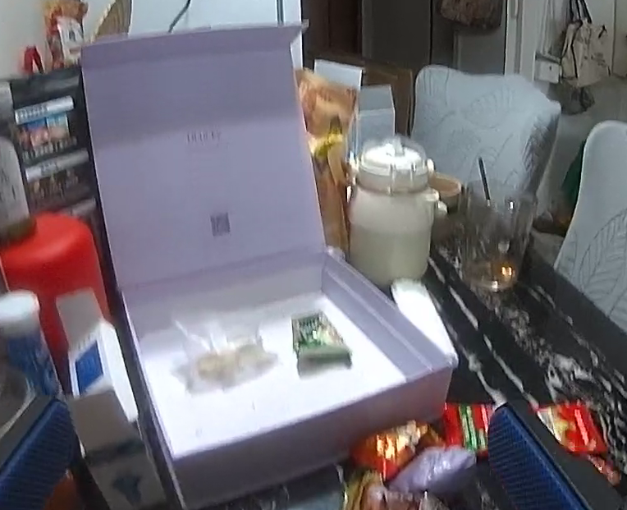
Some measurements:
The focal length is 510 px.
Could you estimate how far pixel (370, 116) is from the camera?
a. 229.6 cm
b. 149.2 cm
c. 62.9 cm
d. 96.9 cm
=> d.
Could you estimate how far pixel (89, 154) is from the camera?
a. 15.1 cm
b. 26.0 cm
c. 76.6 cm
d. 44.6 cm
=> d.
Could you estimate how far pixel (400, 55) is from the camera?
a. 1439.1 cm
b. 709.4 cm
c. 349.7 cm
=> c.
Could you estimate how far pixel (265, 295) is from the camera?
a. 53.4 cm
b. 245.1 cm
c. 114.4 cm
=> a.
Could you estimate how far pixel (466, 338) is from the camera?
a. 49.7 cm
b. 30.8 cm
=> a.
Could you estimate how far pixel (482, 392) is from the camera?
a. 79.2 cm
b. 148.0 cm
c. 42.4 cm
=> c.
